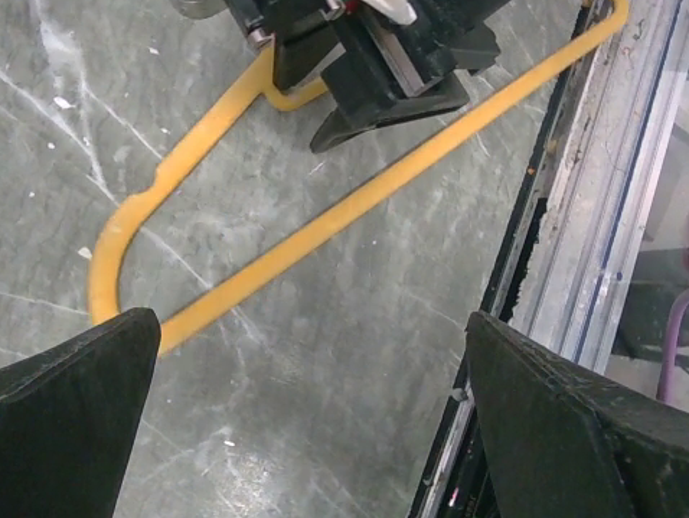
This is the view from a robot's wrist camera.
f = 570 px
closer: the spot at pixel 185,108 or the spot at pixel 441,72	spot at pixel 441,72
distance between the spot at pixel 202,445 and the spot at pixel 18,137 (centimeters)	16.1
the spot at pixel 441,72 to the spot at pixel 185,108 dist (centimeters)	14.8
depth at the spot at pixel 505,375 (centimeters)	12.2
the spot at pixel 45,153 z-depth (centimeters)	24.3
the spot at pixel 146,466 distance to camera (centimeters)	25.6
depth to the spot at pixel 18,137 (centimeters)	23.9
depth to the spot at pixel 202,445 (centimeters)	26.7
